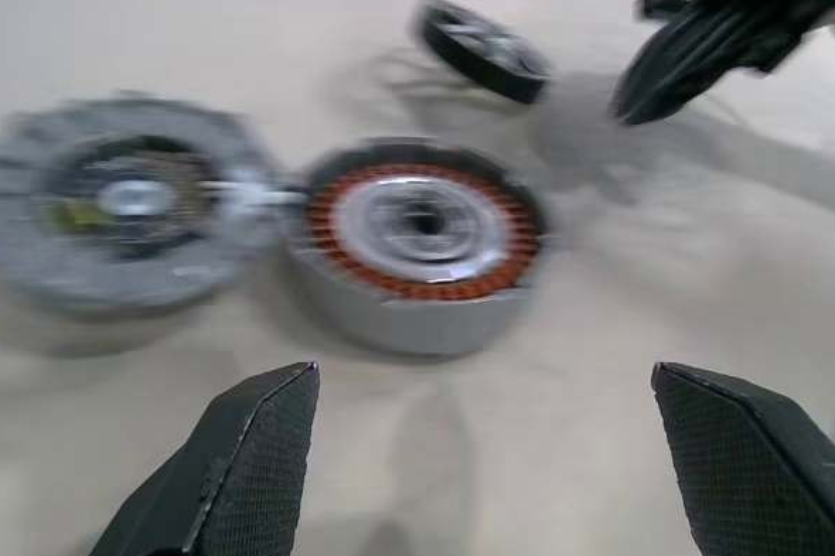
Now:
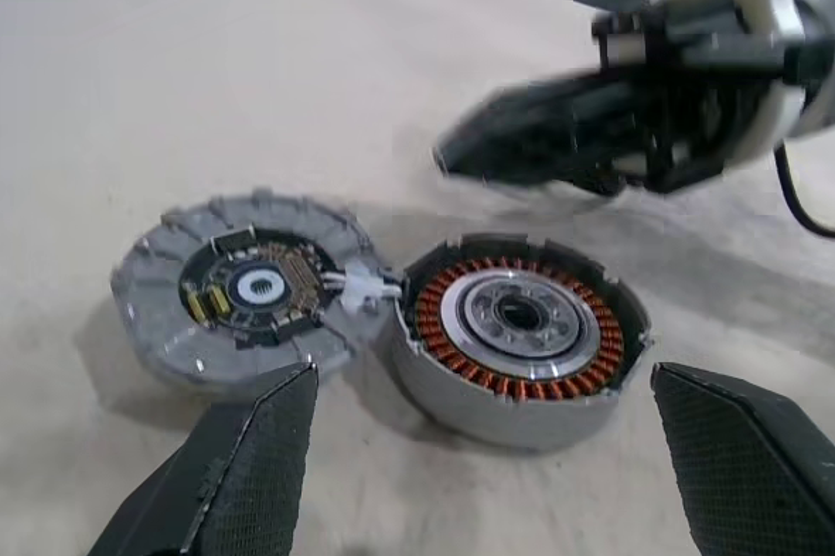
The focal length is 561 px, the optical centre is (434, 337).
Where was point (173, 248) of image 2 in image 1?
[18, 157]
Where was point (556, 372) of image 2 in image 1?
[460, 274]
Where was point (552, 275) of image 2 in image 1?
[455, 178]
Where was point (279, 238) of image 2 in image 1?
[146, 144]
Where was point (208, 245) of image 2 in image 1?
[61, 153]
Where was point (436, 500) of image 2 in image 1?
[341, 411]
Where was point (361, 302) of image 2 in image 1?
[248, 210]
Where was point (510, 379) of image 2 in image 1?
[412, 285]
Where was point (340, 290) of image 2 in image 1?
[222, 198]
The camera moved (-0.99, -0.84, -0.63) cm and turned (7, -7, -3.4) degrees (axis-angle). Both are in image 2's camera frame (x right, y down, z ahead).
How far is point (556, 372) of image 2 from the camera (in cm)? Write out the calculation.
Match in image 1: (460, 274)
Lens distortion: small
With the camera's turn undone = (460, 274) rotated by (-7, 7, 3.4) degrees = (531, 346)
Disparity in y = 346 - 372 = -26 px
Pixels from centre = 346 - 337 = 9 px
Depth = (focal length · move down - pixels from centre · move ahead) / disparity = (561 · (-0.84) - 9 · (-0.63)) / (-26) = (-471.24 - (-5.67)) / (-26) = -465.57 / (-26) = 17.9 cm
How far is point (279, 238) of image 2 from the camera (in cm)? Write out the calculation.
Match in image 1: (146, 144)
Lens distortion: small
With the camera's turn undone = (146, 144) rotated by (-7, 7, 3.4) degrees = (245, 212)
Disparity in x = 245 - 279 = -34 px
Pixels from centre = 245 - 434 = -189 px
Depth = (focal length · move right - pixels from centre · move ahead) / disparity = (561 · (-0.99) - (-189) · (-0.63)) / (-34) = (-555.39 - 119.07) / (-34) = -674.46 / (-34) = 19.8 cm
